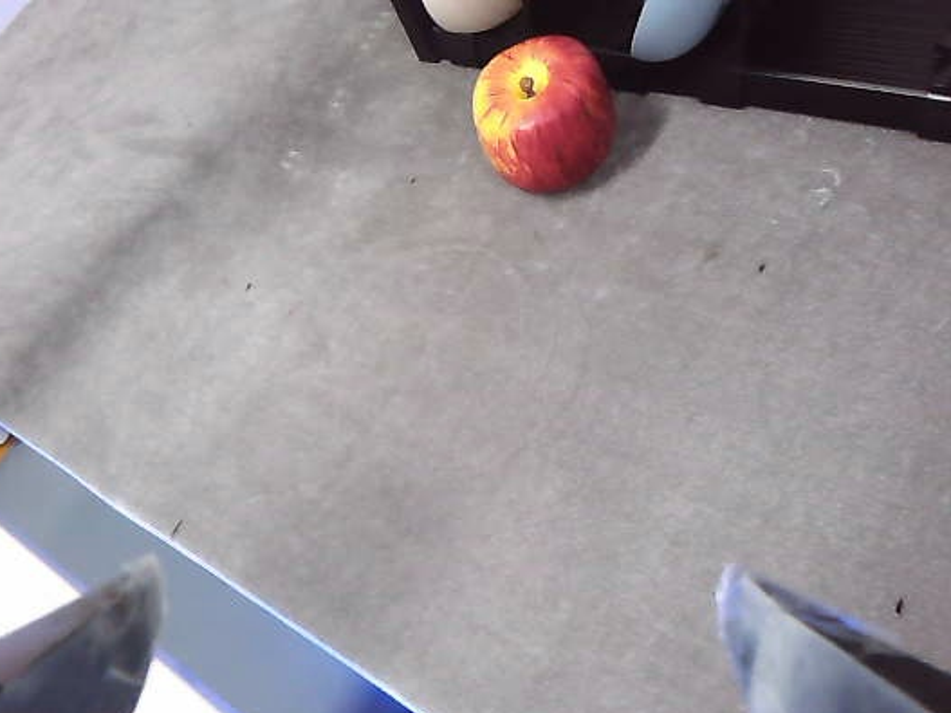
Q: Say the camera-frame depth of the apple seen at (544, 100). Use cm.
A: 39.6
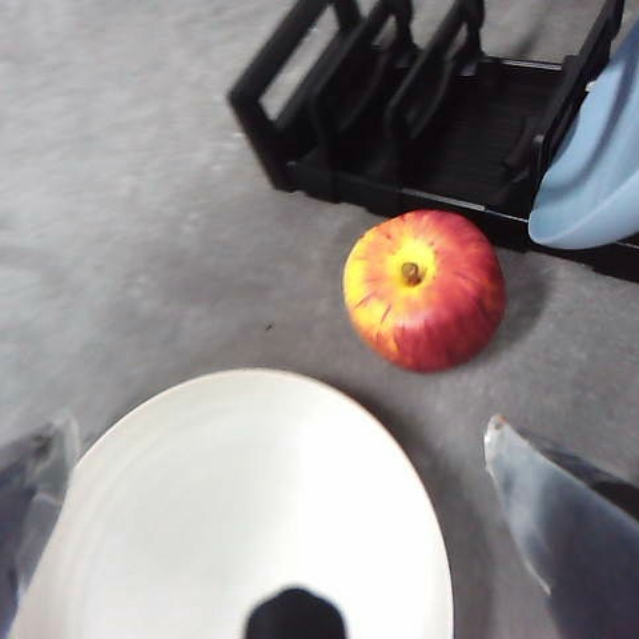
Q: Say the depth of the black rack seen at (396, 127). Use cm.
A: 29.3
